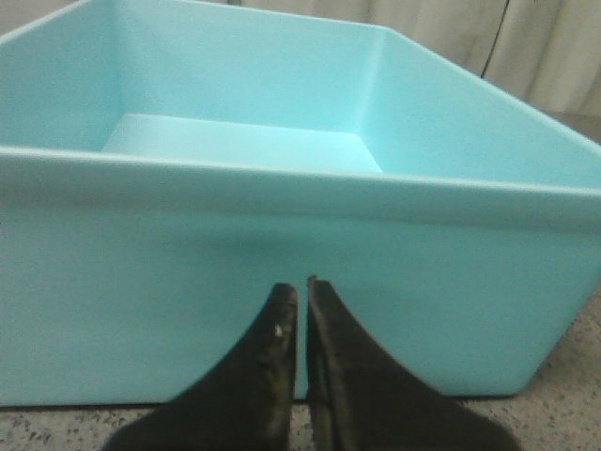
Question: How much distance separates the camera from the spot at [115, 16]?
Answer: 355 millimeters

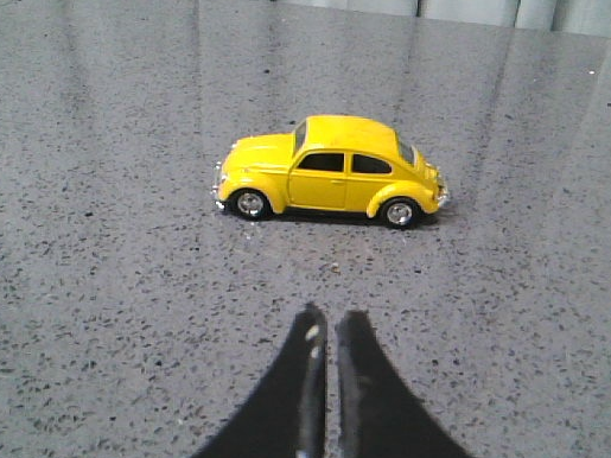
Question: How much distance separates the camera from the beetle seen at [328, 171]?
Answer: 260 millimeters

